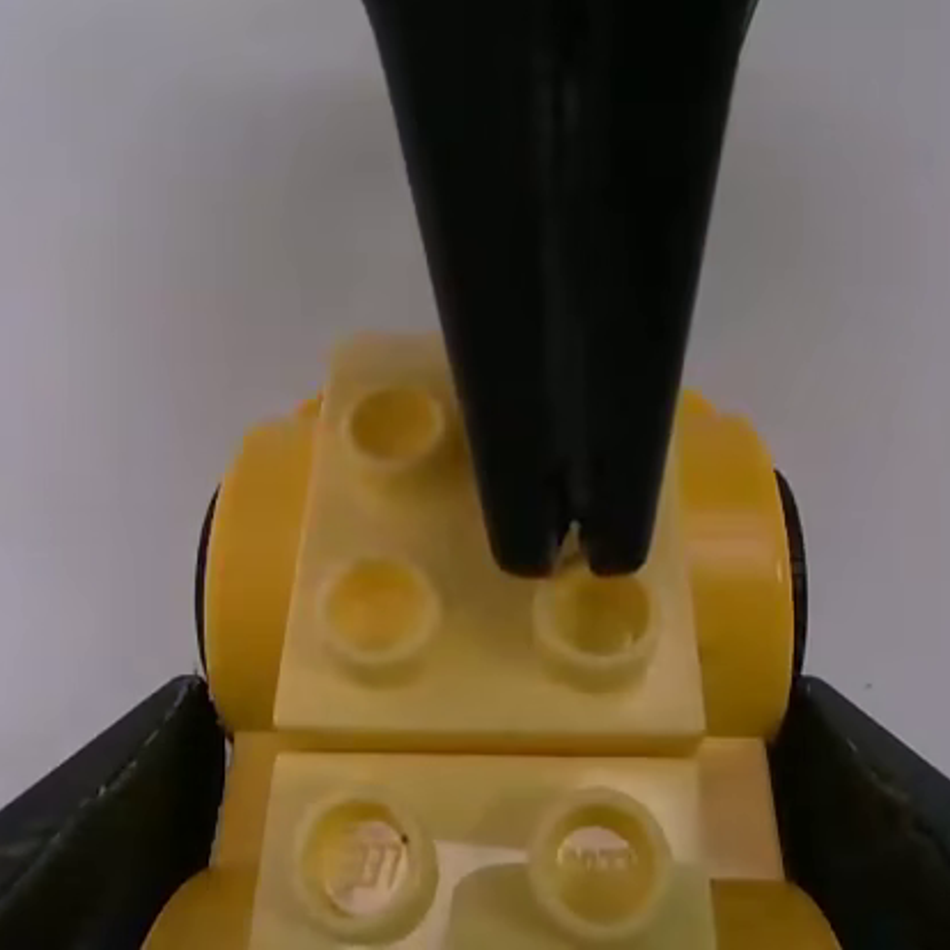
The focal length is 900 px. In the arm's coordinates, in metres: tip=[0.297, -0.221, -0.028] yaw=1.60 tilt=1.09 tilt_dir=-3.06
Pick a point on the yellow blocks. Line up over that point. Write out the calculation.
Yellow blocks: pixel (384, 609)
Where the gripper would land: (487, 733)
Offset right in the image: about -0.004 m
Offset up in the image: about 0.001 m
Image right, in the arm's axes = (cos(yaw), sin(yaw)) = (cos(1.60), sin(1.60)) = (-0.029, 1.000)
Image up, in the arm's axes = (-sin(yaw), cos(yaw)) = (-1.000, -0.029)
Move = offset right * image right + offset up * image up = -0.004 * (-0.029, 1.000) + 0.001 * (-1.000, -0.029) = (-0.001, -0.004) m
Goal = tip + move = (0.297, -0.221) + (-0.001, -0.004) = (0.296, -0.225) m
Distance to move = sqrt((-0.001)^2 + (-0.004)^2) = 0.004 m
Lined up to begin with (within 0.02 m)? 0.004 < 0.02, so yes
